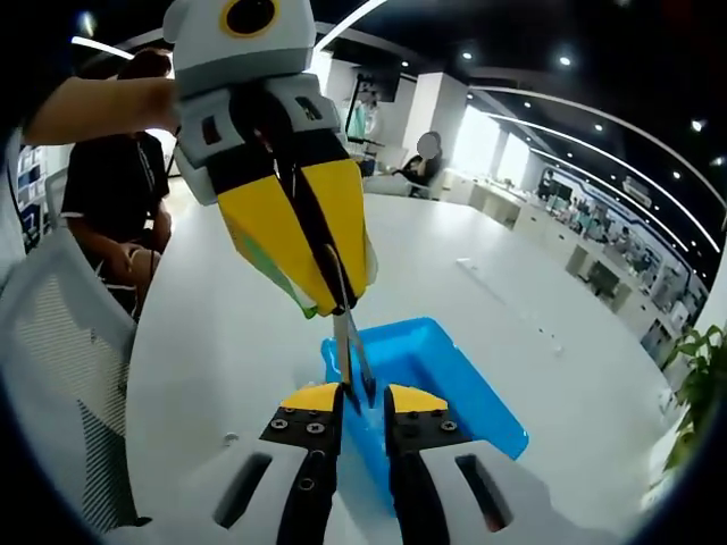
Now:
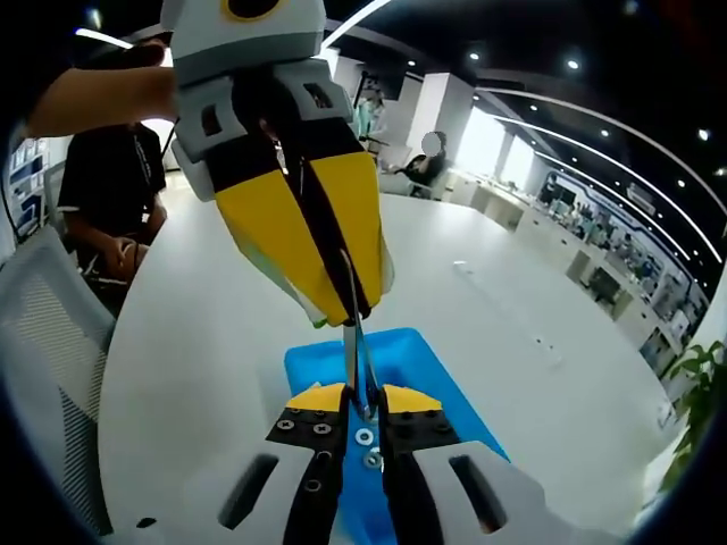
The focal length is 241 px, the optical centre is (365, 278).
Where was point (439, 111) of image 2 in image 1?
[433, 111]
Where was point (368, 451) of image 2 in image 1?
hidden
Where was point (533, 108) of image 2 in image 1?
[527, 105]
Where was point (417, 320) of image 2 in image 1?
[426, 313]
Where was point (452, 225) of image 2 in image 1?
[451, 223]
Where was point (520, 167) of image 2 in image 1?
[516, 164]
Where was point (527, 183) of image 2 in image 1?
[524, 180]
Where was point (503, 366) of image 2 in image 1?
[509, 354]
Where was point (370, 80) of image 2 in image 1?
[366, 82]
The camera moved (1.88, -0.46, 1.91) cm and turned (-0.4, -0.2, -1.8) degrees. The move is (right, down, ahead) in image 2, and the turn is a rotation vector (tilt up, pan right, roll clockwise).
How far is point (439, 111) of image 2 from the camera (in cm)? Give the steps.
In image 1: (433, 111)
Lens distortion: too large to triangulate
Depth ≈ 319.3 cm
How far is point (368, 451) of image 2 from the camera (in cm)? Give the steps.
In image 1: hidden, so can't triangulate
Depth ≈ 15.8 cm
